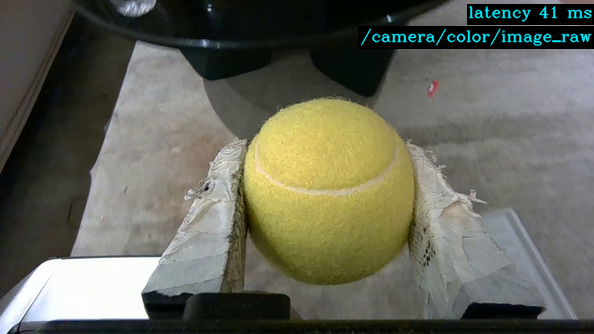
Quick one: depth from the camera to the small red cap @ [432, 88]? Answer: Seen from the camera, the small red cap @ [432, 88] lies at a depth of 875 mm.
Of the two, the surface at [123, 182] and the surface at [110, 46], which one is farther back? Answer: Between the surface at [123, 182] and the surface at [110, 46], the one lying at greater depth is the surface at [110, 46].
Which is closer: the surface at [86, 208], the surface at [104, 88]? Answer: Between the surface at [86, 208] and the surface at [104, 88], the lens is nearest to the surface at [86, 208].
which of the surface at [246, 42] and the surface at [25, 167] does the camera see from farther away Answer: Between the surface at [246, 42] and the surface at [25, 167], the greater distance from the camera belongs to the surface at [25, 167].
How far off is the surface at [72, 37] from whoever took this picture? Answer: The picture puts the surface at [72, 37] at a depth of 1143 mm.
